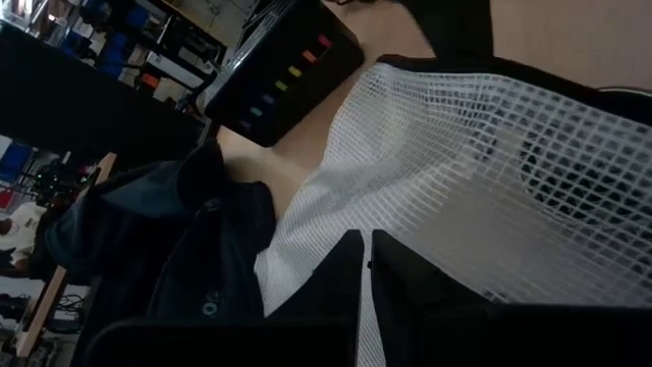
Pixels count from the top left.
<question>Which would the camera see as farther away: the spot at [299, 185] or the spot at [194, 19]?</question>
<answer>the spot at [194, 19]</answer>
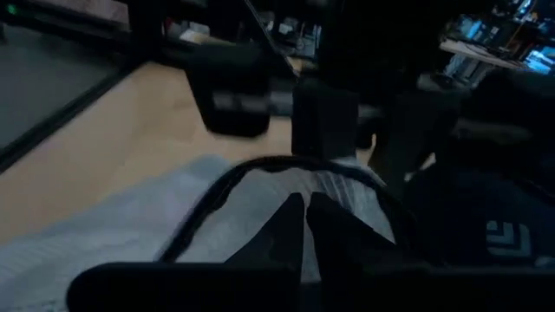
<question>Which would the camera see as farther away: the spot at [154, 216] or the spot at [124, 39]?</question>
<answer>the spot at [124, 39]</answer>
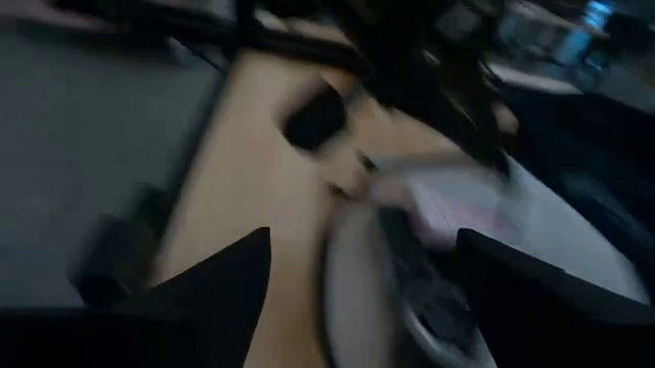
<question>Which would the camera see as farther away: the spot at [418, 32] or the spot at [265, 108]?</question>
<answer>the spot at [265, 108]</answer>
